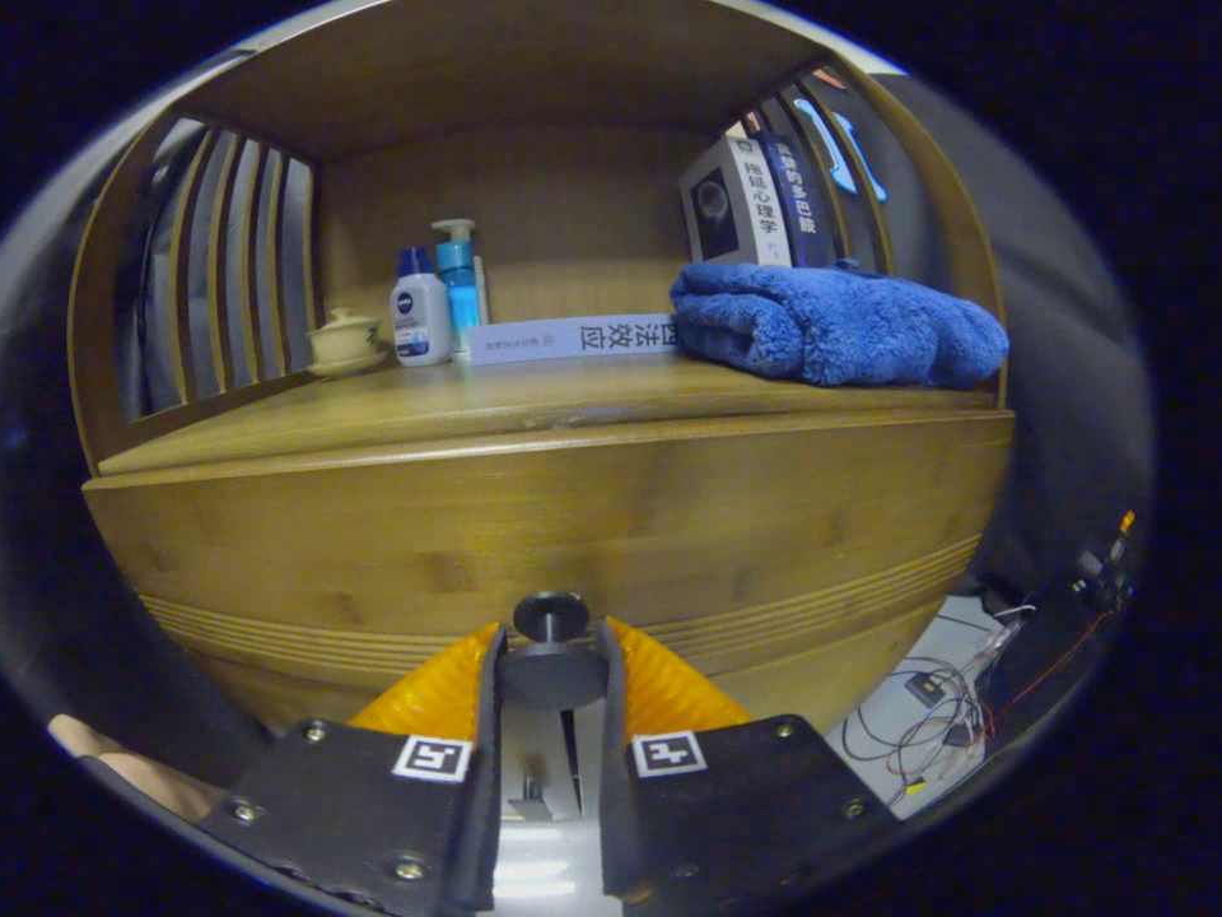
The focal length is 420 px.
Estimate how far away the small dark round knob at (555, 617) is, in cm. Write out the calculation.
True span ~ 2.6 cm
Opposite edges: (514, 617), (588, 617)
Apparent span = 588 - 514 = 74 px
Distance = focal length * true span / apparent span = 420 * 2.6 / 74 = 14.8 cm
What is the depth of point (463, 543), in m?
0.13
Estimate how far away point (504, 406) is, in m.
0.14
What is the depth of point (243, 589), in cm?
14.1
